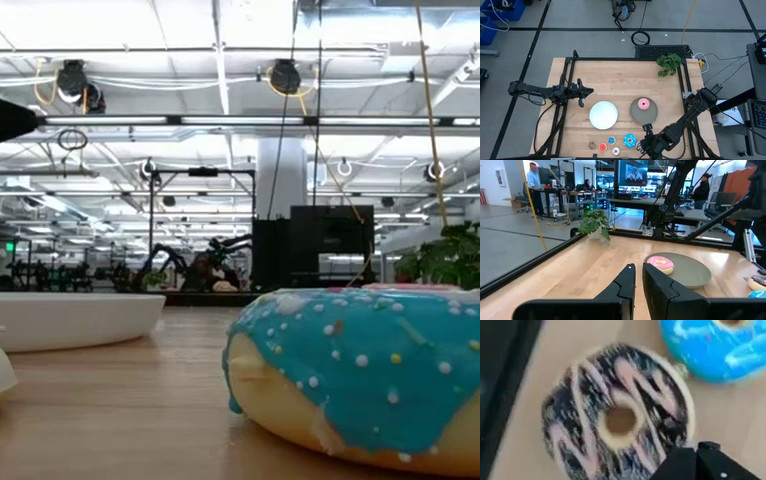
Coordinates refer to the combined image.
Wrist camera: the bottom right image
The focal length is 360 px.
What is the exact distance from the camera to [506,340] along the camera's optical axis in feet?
0.71

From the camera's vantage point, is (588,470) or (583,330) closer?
(588,470)

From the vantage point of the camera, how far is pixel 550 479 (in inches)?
8.43

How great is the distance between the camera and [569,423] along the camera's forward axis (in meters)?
0.19

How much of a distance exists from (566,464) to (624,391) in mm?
47

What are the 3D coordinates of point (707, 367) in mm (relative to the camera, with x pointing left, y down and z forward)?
(-46, -18, 191)

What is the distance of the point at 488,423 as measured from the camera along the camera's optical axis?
21.7 centimetres

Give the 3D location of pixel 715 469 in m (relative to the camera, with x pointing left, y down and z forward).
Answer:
(-0.021, 0.016, 0.081)

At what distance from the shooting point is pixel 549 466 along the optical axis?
0.703 ft

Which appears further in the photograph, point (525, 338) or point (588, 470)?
point (525, 338)

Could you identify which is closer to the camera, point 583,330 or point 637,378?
point 637,378

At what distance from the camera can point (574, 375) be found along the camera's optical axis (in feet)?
0.61

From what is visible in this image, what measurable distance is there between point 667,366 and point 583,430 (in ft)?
0.18

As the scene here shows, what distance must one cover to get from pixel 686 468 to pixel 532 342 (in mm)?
159

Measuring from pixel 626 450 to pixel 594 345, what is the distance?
0.07 m

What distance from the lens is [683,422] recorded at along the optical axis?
0.606ft

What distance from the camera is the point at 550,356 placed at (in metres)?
0.22
